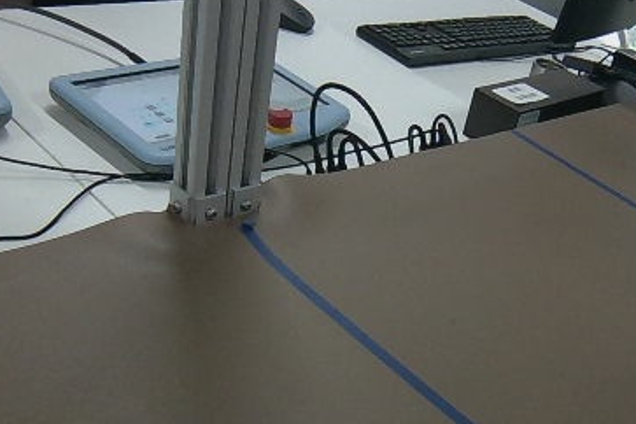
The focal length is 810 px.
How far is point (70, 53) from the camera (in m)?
1.05
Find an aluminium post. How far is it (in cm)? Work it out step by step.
Position in the image: (232, 46)
Edge pixels: (183, 46), (275, 52)
Size in the image = sqrt((275 - 183)**2 + (52 - 46)**2) = 92 px
True size ~ 6.5 cm
Distance = focal length * true size / size in the image = 810 * 6.5 / 92 = 57.2 cm
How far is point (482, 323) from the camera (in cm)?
61.3
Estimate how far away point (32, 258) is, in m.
0.56
